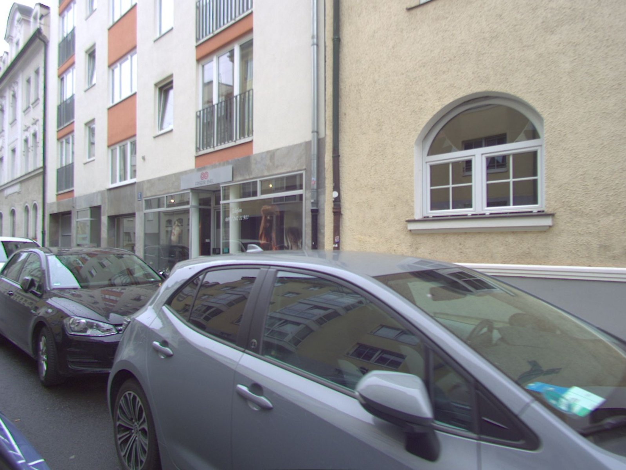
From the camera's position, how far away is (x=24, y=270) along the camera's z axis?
538 centimetres

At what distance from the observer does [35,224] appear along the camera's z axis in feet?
65.5

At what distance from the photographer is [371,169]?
20.7ft

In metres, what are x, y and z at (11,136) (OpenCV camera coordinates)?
(-17.79, -5.70, 23.14)

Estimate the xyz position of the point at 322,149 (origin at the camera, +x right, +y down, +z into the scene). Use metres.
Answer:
(0.18, -1.50, 7.01)

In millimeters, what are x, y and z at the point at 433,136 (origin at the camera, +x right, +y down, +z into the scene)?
(1821, -1431, 5863)

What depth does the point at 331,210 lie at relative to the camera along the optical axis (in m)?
6.78

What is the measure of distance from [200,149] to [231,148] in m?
1.30

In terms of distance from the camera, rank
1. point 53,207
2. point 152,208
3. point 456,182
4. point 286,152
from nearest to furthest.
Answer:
1. point 456,182
2. point 286,152
3. point 152,208
4. point 53,207

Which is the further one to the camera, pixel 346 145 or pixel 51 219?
pixel 51 219

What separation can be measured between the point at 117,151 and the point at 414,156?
1096 centimetres

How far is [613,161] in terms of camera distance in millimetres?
4225

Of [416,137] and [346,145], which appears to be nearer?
[416,137]

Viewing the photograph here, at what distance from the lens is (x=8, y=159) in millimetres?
23565

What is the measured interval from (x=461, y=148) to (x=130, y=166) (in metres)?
12.2

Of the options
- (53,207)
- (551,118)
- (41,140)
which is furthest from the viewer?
(41,140)

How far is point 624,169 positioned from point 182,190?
8.95m

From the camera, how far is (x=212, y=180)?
362 inches

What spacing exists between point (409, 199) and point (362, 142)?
1272 mm

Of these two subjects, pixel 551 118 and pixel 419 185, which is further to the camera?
pixel 419 185

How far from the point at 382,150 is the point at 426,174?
79 cm

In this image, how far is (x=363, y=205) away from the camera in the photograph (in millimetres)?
6374

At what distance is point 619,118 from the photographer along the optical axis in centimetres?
417
